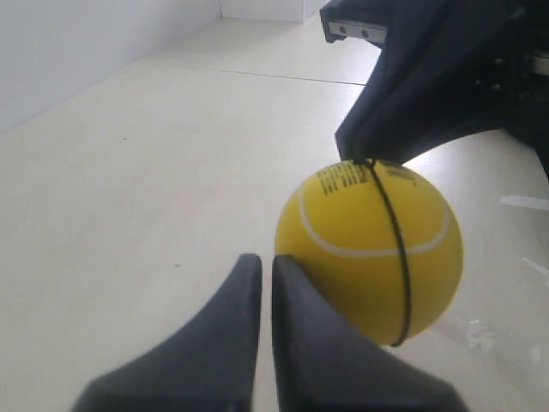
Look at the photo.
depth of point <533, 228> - 16.2 inches
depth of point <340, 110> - 25.2 inches
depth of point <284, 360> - 3.2 inches
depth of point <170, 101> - 26.8 inches
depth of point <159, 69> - 31.6 inches
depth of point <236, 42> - 37.2 inches
